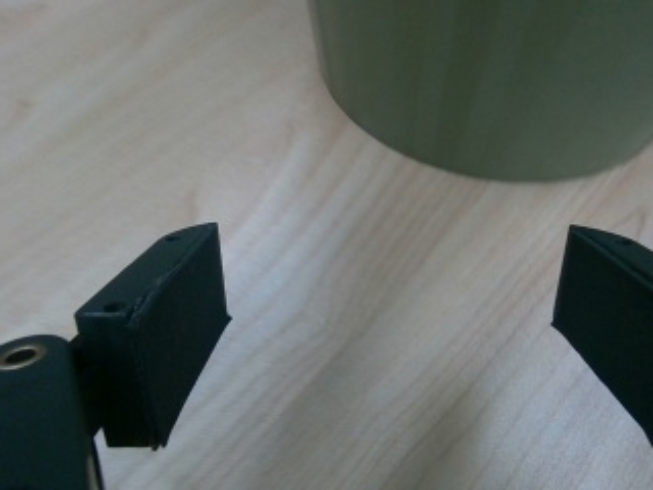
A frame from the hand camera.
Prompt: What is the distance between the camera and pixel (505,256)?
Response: 14.9 cm

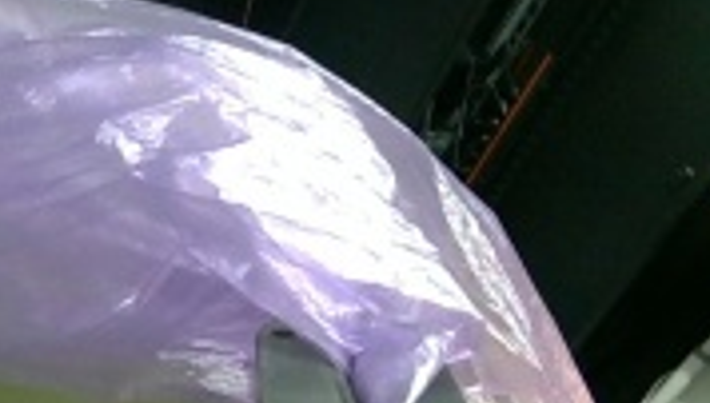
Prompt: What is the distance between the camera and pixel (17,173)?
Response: 12.4 cm

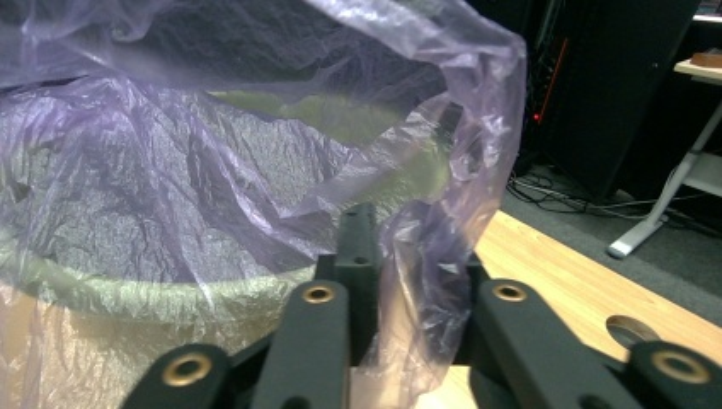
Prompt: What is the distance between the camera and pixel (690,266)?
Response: 147.2 cm

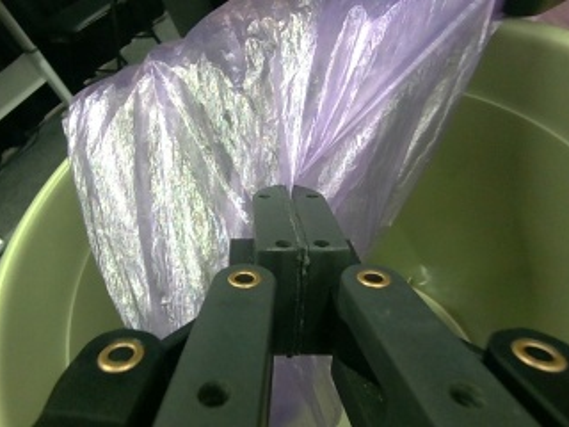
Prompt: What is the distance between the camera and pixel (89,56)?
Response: 210.8 cm

